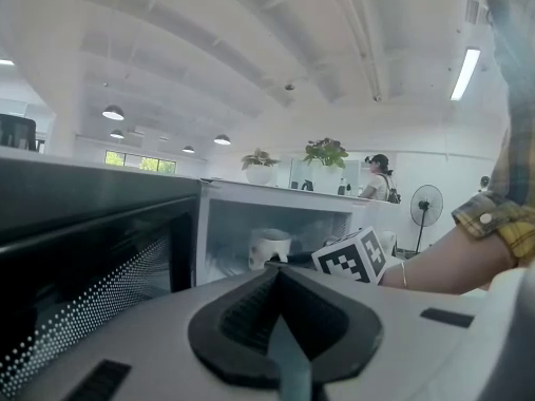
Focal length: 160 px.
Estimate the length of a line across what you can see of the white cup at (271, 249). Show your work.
Physical size: about 8.9 cm
Opposite edges: (249, 249), (289, 249)
Size in the image = 289 - 249 = 40 px
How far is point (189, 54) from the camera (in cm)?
266.3
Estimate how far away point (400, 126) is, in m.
2.959
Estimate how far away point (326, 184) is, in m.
0.382
